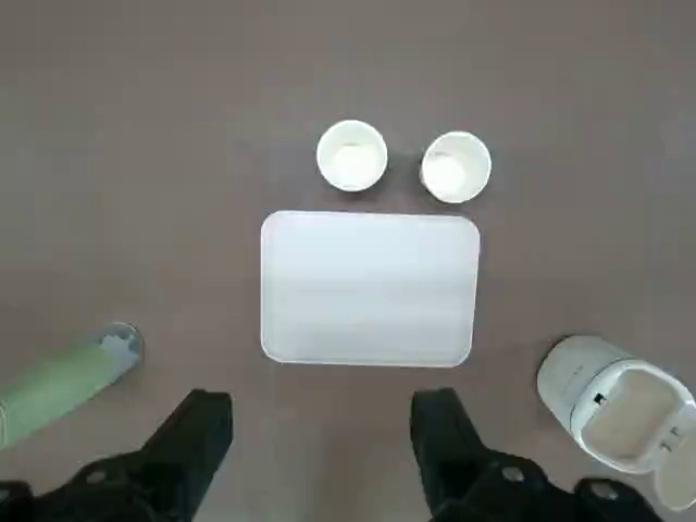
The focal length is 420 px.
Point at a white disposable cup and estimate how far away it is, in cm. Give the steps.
Pixel: (351, 149)
Endpoints: (327, 130), (377, 180)
Apparent size = √((377 − 327)² + (180 − 130)²) = 71 px
Physical size ≈ 8.5 cm
Depth = focal length × physical size / apparent size = 420 × 8.5 / 71 = 50.3 cm
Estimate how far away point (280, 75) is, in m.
0.568
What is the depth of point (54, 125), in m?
0.578
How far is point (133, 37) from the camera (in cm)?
56.1
